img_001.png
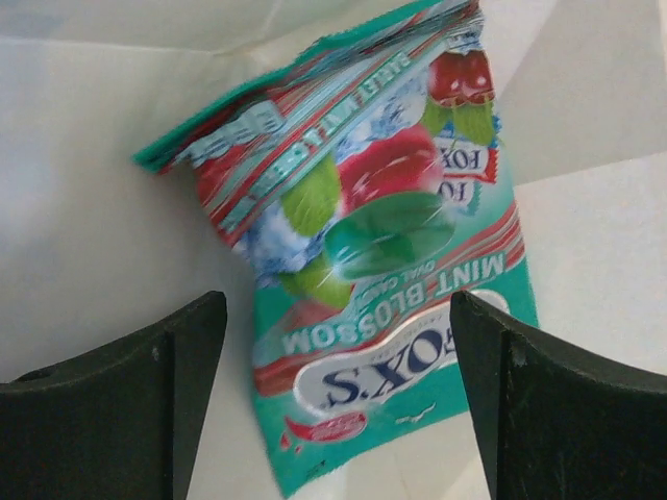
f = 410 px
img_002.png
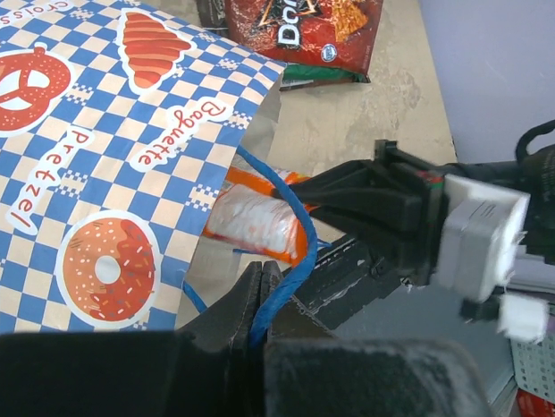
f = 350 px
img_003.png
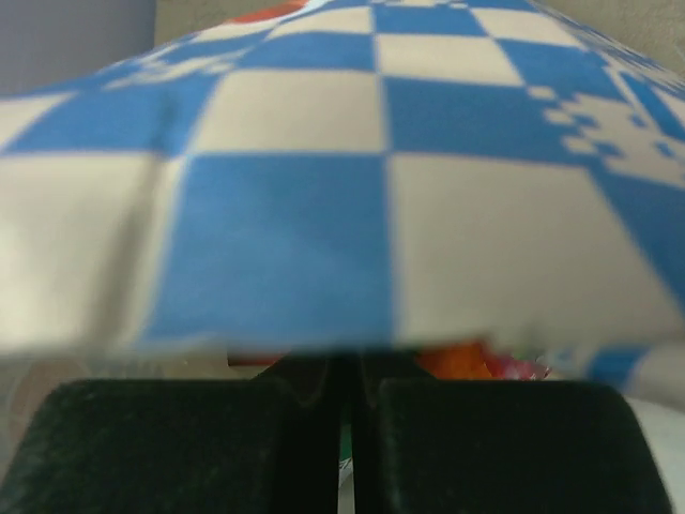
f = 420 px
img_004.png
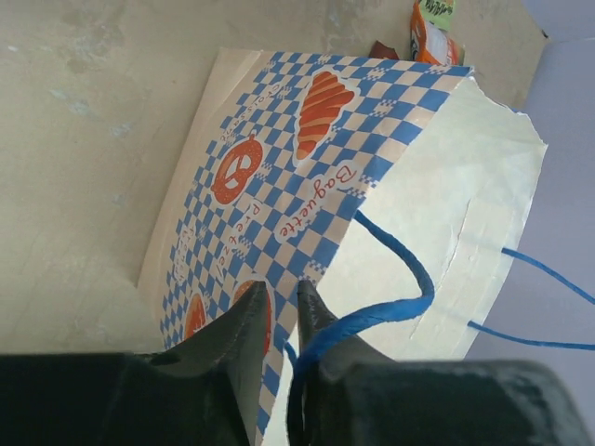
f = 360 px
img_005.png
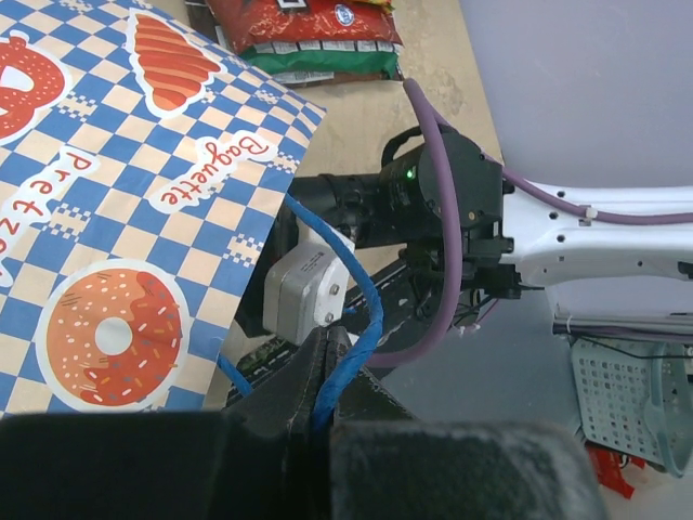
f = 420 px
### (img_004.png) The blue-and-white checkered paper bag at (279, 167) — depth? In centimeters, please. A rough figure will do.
20

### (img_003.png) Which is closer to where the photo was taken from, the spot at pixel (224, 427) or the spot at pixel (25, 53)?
spot at pixel (224, 427)

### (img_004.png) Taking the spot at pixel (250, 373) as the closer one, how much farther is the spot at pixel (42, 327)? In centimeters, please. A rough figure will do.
27

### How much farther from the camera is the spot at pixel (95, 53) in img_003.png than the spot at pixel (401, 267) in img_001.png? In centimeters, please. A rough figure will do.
34

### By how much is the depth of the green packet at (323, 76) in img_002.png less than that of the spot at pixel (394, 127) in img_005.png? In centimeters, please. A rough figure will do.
10

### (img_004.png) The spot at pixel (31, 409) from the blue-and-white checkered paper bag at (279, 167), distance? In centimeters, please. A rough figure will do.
18

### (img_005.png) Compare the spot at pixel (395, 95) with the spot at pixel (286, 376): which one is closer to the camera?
spot at pixel (286, 376)

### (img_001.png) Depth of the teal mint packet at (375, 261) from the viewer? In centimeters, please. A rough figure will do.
14

